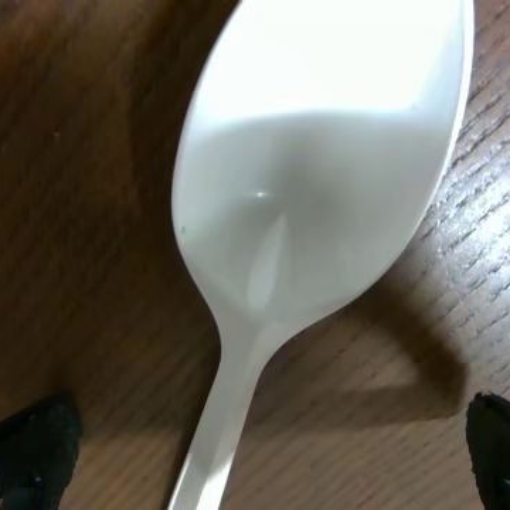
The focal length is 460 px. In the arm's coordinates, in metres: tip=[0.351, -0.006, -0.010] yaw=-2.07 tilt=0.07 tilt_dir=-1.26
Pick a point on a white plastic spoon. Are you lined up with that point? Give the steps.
White plastic spoon: pixel (326, 114)
Where the gripper would land: (263, 409)
Error right in the image ≈ 0.009 m
Error up in the image ≈ 0.061 m
Image right, in the arm's axes = (cos(yaw), sin(yaw)) = (cos(-2.07), sin(-2.07)) = (-0.479, -0.878)
Image up, in the arm's axes = (-sin(yaw), cos(yaw)) = (0.878, -0.479)
Move = error right × image right + error up × image up = 0.009 × (-0.479, -0.878) + 0.061 × (0.878, -0.479) = (0.049, -0.037) m
Goal = tip + move = (0.351, -0.006) + (0.049, -0.037) = (0.400, -0.043) m
Distance to move = √(0.049² + (-0.037)²) = 0.061 m
Lined up (within 0.02 m)? 0.061 ≥ 0.02, so no
